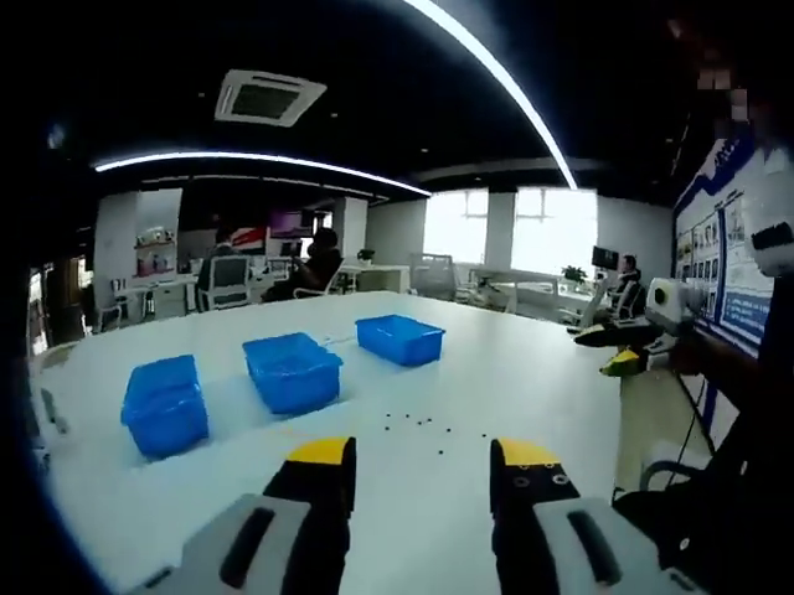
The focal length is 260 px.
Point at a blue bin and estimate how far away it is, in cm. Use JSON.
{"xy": [406, 341], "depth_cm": 45.9}
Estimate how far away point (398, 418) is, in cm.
31.4
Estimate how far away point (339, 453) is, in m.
0.091
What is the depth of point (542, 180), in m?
3.770
